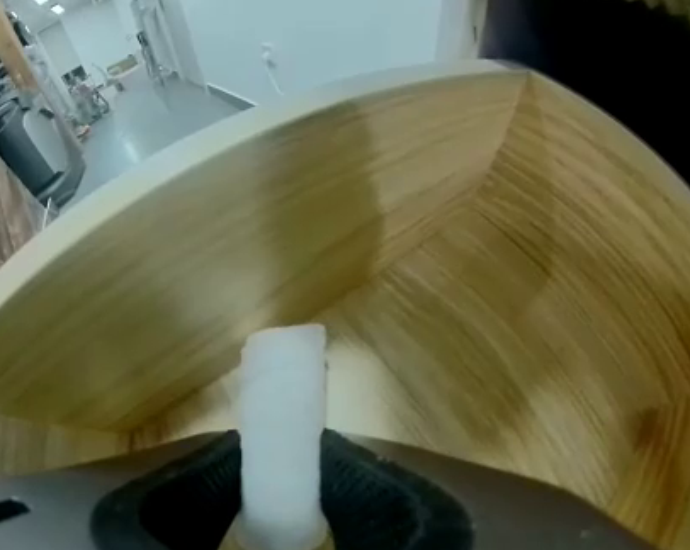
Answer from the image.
[request] In three-dimensional space, how far apart are the surface at (235, 469) and the surface at (388, 257)?
[reply] Approximately 12.2cm
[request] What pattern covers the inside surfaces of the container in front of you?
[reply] Streaky wood grain
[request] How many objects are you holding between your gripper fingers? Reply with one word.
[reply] One
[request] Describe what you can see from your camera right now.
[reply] My gripper is holding a white, roughly rectangular object over an open container with wood-grain surfaces, which looks like a drawer. Beyond its edge, at the upper left, is a room with a grey floor, pale walls and assorted equipment. The upper right corner is very dark.
[request] What is the distance between the wooden desk drawer @ (247, 245) and the surface at (199, 384), measured point to point?
[reply] Approximately 8.0cm
[request] Now determine: the surface at (330, 199) or the surface at (388, 257), which is farther from the camera?
[reply] The surface at (388, 257)
[request] Looking at this photo, what's the depth of the wooden desk drawer @ (247, 245)?
[reply] Approximately 6.8cm
